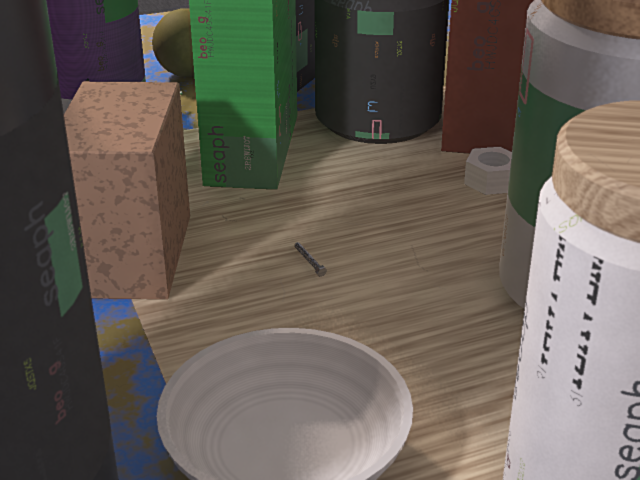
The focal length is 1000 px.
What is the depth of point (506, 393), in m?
0.382
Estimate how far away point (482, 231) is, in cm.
48.2
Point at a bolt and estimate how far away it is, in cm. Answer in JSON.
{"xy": [311, 260], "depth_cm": 45.4}
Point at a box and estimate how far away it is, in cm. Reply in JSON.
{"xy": [129, 185], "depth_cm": 40.4}
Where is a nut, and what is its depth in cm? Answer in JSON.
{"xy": [488, 170], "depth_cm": 50.5}
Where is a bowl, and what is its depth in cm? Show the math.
Pixel: (285, 409)
Edges: (158, 404), (411, 404)
Apparent size = 411 - 158 = 253 px
Actual size ≈ 8.7 cm
Distance from the camera = focal length × actual size / apparent size = 1000 × 8.7 / 253 = 34.4 cm
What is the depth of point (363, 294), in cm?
43.7
